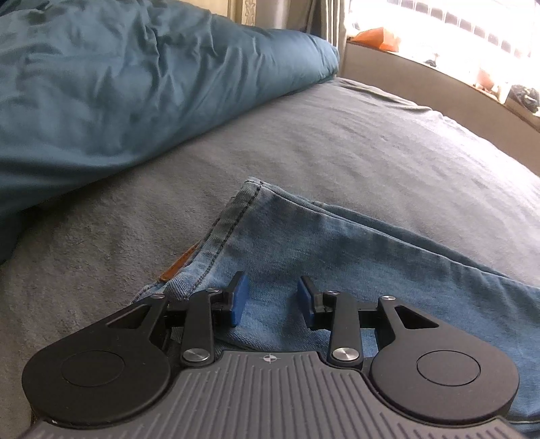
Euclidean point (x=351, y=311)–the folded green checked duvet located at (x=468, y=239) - Not in view.
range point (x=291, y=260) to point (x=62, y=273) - 21.0 centimeters.
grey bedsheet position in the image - (x=337, y=134)
